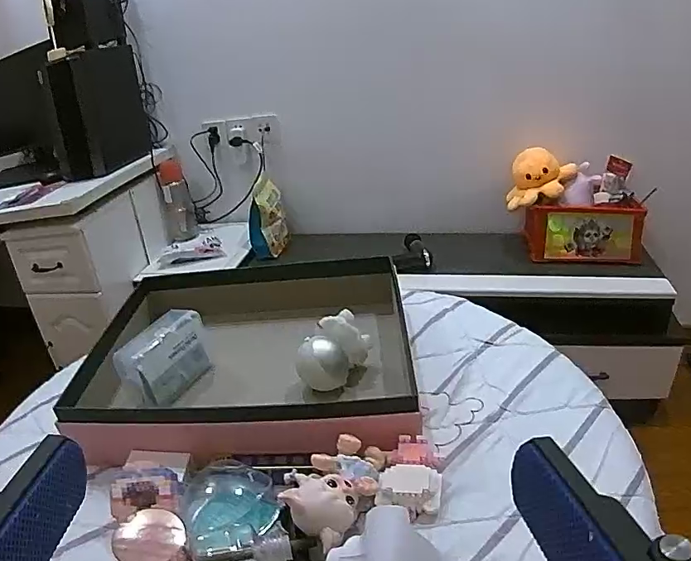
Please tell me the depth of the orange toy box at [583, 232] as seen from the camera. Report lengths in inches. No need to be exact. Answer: Maybe 49 inches.
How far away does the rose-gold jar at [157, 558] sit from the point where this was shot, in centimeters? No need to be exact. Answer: About 23 centimeters from the camera.
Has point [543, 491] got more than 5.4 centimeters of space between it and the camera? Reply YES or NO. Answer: YES
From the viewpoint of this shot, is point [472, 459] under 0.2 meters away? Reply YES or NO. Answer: NO
